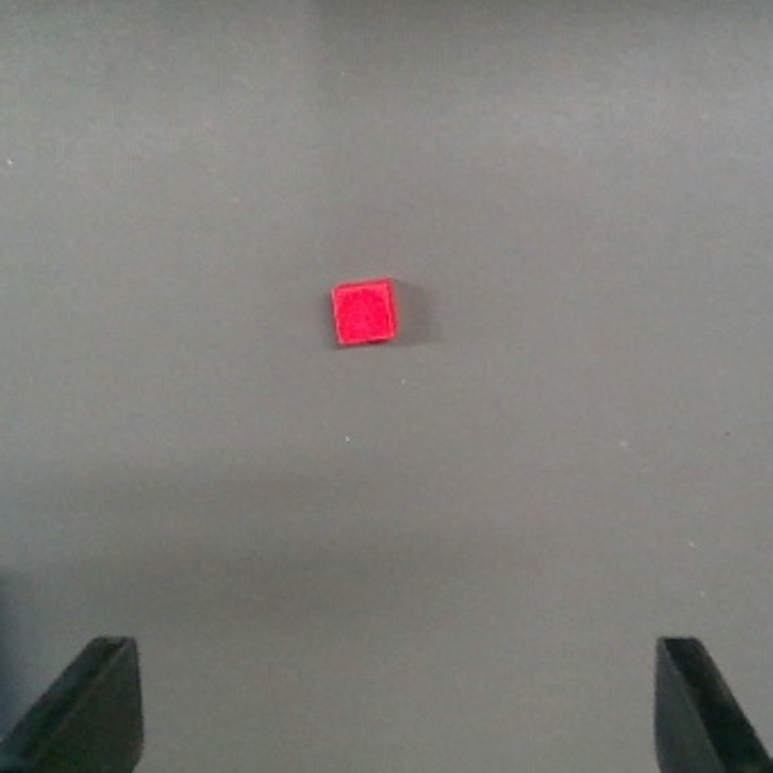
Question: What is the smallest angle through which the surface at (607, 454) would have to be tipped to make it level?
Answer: 0°

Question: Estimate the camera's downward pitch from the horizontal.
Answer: 77°

